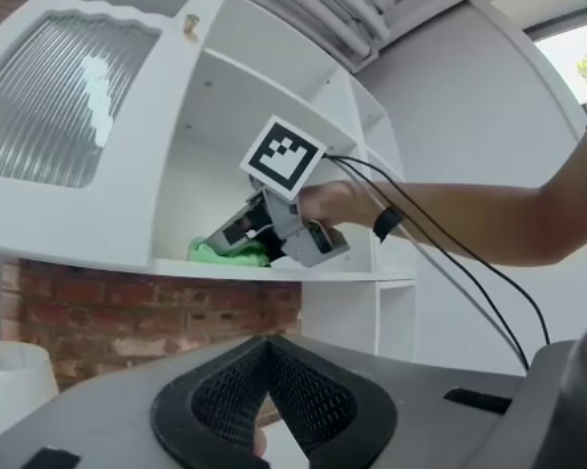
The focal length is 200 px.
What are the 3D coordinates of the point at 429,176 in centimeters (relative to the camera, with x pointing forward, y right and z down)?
(91.6, 68.7, -28.8)

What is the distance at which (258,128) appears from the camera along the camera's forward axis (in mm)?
408

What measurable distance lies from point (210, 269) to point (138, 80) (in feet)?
0.72

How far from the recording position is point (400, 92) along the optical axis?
1028 mm

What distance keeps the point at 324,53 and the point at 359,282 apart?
0.66 m

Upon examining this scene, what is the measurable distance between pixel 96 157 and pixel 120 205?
0.168ft

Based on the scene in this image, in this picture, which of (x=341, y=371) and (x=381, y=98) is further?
(x=381, y=98)

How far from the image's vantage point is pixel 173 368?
0.06 m

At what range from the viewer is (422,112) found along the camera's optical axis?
3.078 ft

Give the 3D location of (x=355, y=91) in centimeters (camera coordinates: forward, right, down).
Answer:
(62.5, 23.3, -50.5)

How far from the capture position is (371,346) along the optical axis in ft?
1.28

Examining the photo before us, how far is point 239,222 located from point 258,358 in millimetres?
153

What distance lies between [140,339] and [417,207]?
55.4 cm

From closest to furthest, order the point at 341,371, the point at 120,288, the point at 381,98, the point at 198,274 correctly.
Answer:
the point at 341,371
the point at 198,274
the point at 120,288
the point at 381,98

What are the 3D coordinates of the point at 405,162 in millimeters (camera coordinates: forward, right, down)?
(1005, 610, -381)

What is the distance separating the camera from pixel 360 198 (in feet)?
0.75

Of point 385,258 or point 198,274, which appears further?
point 385,258

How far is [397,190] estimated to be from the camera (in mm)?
208

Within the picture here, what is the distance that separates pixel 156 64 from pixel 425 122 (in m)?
1.23

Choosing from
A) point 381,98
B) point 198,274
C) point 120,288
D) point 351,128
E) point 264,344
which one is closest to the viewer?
point 264,344

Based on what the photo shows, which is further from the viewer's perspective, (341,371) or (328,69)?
(328,69)

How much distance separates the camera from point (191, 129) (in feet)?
1.25

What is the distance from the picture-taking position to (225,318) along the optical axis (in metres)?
0.49
